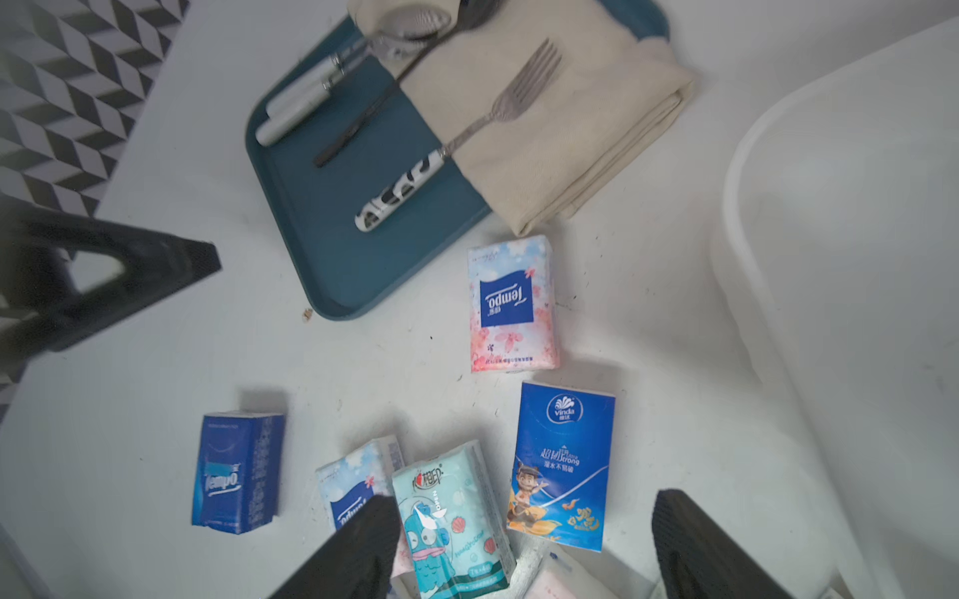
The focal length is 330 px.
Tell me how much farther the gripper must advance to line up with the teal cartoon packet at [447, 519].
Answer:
5.8 cm
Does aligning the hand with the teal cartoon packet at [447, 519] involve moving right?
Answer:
no
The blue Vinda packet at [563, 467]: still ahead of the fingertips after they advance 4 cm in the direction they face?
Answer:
yes
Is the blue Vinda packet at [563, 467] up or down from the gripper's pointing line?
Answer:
down
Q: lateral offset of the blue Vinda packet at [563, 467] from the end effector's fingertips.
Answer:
3.1 cm to the right
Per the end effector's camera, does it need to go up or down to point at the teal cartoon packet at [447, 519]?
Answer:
down
